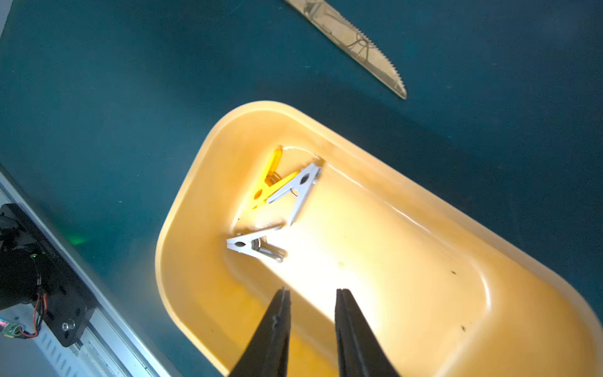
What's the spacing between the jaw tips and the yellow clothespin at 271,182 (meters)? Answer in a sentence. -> It's 0.120 m.
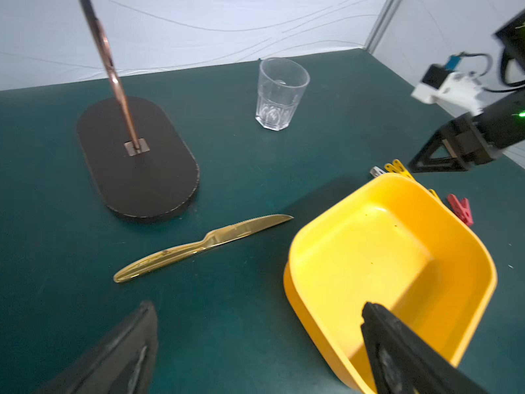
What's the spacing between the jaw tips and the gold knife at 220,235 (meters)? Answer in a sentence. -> It's 0.183 m.
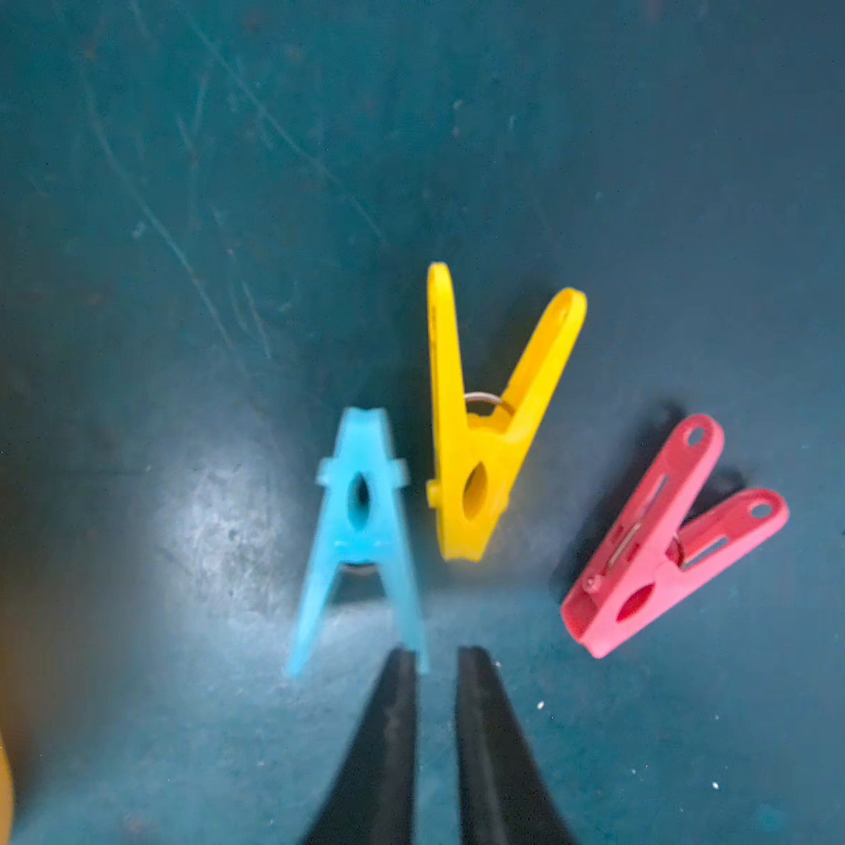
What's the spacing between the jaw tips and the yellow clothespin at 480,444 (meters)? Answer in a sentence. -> It's 0.047 m.
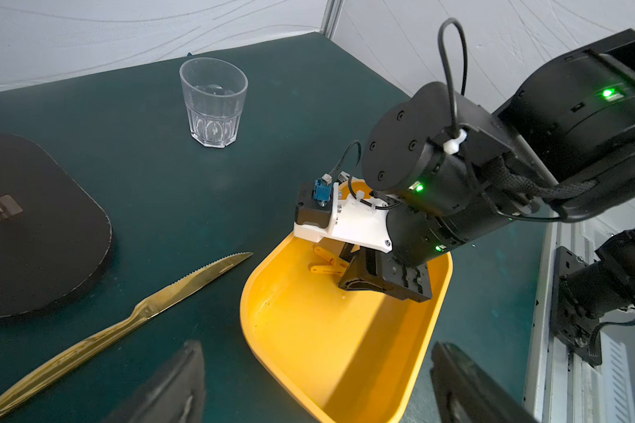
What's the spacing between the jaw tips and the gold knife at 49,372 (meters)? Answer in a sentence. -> It's 0.248 m.
